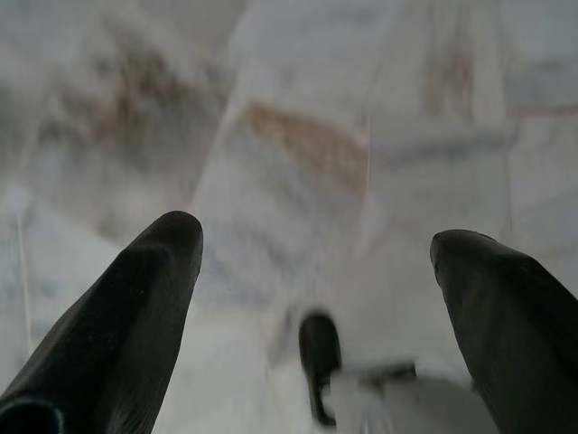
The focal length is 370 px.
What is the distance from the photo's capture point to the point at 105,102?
0.682 m

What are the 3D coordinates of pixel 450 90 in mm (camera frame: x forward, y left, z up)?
(812, -350, 279)

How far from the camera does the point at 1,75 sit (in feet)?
2.247

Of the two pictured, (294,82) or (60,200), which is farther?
(294,82)

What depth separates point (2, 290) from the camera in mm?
590

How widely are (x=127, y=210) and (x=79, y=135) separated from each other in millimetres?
168

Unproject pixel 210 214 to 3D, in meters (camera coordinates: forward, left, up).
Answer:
(0.656, 0.145, 0.003)

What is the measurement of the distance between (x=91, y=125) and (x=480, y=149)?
0.783 m

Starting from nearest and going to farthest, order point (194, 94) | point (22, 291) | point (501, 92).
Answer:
1. point (22, 291)
2. point (194, 94)
3. point (501, 92)

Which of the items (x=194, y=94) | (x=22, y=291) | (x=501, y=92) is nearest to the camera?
(x=22, y=291)

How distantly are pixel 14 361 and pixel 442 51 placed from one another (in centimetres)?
101.7

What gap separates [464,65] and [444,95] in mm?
99

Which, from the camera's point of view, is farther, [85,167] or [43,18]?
[43,18]

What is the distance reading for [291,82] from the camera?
74.5 centimetres

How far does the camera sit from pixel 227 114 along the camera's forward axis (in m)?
0.704

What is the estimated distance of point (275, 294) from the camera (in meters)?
0.642

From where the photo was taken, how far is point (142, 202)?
25.42 inches

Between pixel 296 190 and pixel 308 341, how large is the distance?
26.8 cm

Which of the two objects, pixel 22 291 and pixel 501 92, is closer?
pixel 22 291

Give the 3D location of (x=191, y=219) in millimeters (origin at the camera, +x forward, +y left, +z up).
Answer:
(100, 27, -1)

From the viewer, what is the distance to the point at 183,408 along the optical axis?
593 mm

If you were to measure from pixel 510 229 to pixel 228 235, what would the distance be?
0.574m

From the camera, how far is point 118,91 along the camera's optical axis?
2.265 feet
